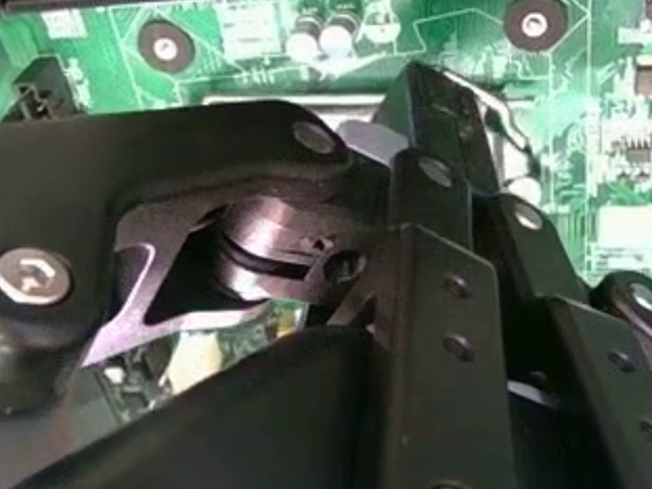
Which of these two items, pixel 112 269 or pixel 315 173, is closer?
pixel 112 269

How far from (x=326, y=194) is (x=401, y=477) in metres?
0.052

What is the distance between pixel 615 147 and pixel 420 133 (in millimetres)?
61

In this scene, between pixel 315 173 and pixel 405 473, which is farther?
pixel 315 173

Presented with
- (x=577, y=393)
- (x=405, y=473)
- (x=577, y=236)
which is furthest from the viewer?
(x=577, y=236)

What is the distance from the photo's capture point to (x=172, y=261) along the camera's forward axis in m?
0.113

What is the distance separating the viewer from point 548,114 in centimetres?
16.9

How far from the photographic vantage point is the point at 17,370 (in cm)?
7.2

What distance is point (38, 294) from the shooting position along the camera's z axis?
0.073 metres

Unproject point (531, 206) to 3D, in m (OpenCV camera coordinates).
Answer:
(0.032, -0.006, 0.128)

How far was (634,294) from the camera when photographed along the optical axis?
0.385ft

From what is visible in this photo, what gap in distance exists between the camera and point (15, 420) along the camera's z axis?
0.247ft

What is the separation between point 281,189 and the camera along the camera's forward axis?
4.24 inches

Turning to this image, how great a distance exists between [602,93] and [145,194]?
10.8 cm

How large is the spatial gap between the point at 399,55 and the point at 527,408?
0.094 metres

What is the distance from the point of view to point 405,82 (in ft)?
0.480

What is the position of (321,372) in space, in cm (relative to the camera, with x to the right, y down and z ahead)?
(0.0, 1.2, 8.3)

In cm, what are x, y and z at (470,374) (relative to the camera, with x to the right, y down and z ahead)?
(1.4, 1.2, 8.1)

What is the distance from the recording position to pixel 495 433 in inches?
2.97

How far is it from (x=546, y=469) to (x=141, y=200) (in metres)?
0.050

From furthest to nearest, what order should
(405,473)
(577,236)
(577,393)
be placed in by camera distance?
(577,236) → (577,393) → (405,473)

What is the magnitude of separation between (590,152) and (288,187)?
0.298 ft
